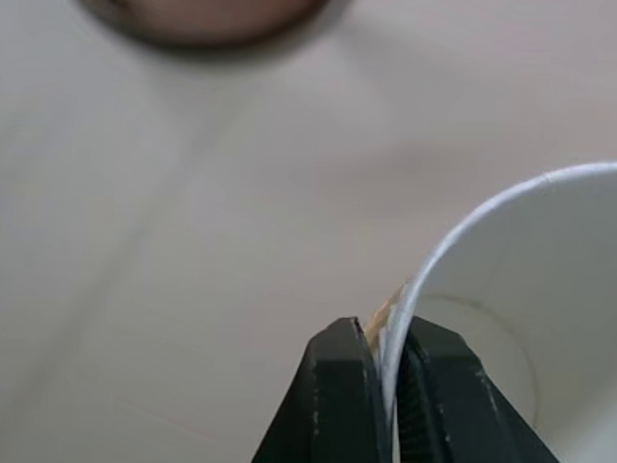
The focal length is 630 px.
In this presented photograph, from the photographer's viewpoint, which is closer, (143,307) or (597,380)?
(597,380)

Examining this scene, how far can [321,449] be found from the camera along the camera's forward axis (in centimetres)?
6.4

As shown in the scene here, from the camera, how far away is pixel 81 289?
18.4 cm

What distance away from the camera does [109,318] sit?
182 millimetres

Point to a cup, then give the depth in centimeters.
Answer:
(611,368), 12.5 centimeters

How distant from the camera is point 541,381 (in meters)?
0.143

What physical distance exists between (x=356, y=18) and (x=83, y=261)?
123 millimetres

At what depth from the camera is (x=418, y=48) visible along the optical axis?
219mm

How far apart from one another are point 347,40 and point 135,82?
0.073m

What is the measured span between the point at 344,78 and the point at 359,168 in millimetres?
33

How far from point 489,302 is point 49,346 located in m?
0.123

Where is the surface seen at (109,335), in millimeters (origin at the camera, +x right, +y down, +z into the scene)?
(-58, 31, 180)

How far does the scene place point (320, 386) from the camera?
72mm

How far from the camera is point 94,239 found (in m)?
0.189

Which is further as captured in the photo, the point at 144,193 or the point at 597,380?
the point at 144,193

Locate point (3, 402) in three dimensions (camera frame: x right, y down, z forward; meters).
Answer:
(-0.086, 0.048, 0.172)

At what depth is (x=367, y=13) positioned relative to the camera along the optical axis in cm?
22.2
